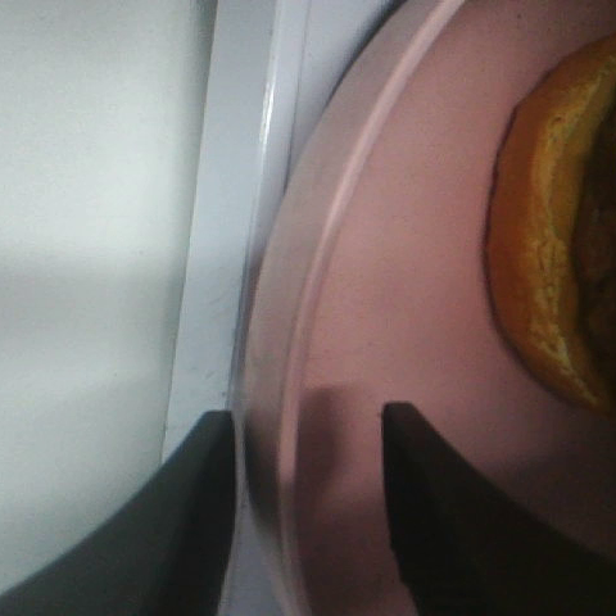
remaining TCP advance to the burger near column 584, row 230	3.9 cm.
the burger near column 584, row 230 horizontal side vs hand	Right.
